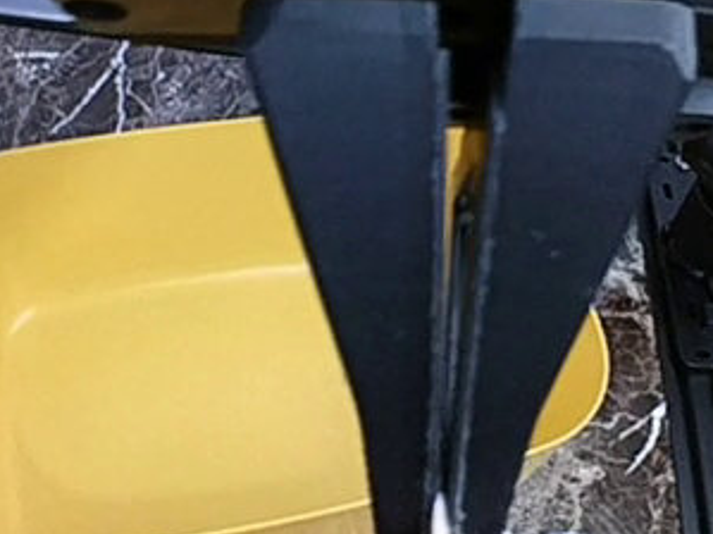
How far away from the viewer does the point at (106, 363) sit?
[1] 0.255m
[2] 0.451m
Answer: 2
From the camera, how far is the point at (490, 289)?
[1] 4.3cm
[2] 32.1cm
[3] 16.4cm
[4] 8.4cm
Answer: 4
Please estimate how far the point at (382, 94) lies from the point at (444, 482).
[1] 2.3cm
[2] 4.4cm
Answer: 2
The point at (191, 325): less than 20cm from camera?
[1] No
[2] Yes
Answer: 1
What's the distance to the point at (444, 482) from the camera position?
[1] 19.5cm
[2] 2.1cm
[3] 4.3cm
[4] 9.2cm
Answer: 4
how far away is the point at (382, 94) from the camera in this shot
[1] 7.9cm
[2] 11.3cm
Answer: 1
